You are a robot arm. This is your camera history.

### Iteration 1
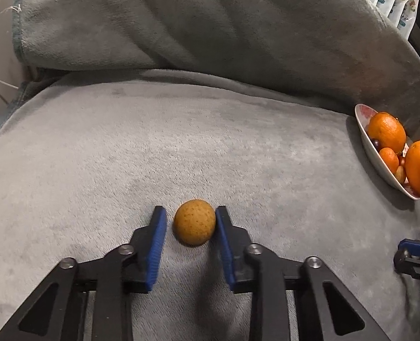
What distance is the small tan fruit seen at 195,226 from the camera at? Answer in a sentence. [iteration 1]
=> Measured from the camera, the small tan fruit seen at 195,226 is 106 millimetres away.
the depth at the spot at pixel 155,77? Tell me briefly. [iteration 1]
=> The depth of the spot at pixel 155,77 is 204 millimetres.

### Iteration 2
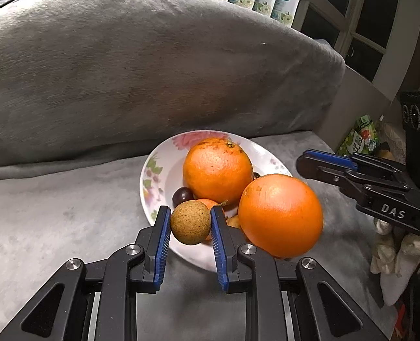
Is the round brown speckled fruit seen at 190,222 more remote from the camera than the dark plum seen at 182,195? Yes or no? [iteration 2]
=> No
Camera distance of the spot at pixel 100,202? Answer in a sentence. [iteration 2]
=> From the lens, the spot at pixel 100,202 is about 179 millimetres away.
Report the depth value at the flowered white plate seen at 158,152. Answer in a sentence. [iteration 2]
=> The flowered white plate seen at 158,152 sits 210 millimetres from the camera.
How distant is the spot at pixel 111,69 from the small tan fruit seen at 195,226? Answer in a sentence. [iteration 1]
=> The segment joining the small tan fruit seen at 195,226 and the spot at pixel 111,69 has a length of 192 millimetres.
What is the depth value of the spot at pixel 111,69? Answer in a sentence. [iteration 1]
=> Seen from the camera, the spot at pixel 111,69 lies at a depth of 184 millimetres.
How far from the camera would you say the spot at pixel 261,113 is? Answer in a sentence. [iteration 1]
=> In camera coordinates, the spot at pixel 261,113 has a depth of 206 millimetres.
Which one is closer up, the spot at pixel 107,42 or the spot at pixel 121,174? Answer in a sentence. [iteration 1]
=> Weighing the spot at pixel 107,42 against the spot at pixel 121,174 for camera distance, the nearer is the spot at pixel 121,174.
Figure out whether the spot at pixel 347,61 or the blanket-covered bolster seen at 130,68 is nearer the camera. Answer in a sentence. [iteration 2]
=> Measured from the camera, the closer of the blanket-covered bolster seen at 130,68 and the spot at pixel 347,61 is the blanket-covered bolster seen at 130,68.
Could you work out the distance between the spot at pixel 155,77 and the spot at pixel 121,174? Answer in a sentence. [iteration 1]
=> The distance of the spot at pixel 155,77 from the spot at pixel 121,174 is about 131 millimetres.
